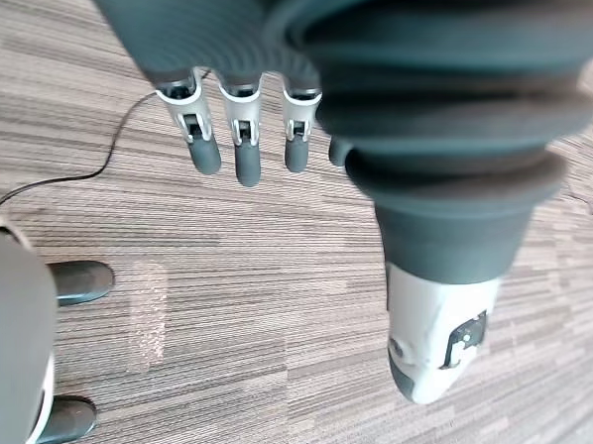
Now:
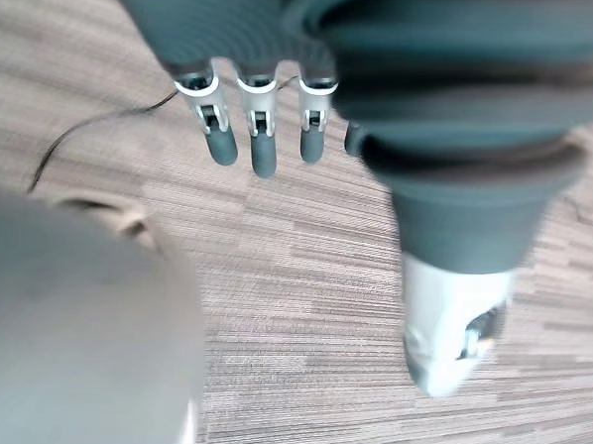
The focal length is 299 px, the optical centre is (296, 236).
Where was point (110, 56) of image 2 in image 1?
hidden
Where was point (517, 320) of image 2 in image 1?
hidden
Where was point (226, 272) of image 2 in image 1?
[280, 208]
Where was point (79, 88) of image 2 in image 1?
hidden
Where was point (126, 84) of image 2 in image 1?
hidden
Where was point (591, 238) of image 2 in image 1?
hidden
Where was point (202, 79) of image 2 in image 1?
on the gripper
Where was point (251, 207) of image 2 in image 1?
hidden
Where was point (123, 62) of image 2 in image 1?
hidden
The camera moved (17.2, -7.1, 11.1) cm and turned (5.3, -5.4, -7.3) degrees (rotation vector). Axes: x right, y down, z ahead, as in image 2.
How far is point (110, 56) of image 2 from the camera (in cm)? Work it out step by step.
In image 1: hidden, so can't triangulate
Depth by eye ~ 56.2 cm
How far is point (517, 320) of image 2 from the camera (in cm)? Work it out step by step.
In image 1: hidden, so can't triangulate
Depth by eye ~ 95.5 cm
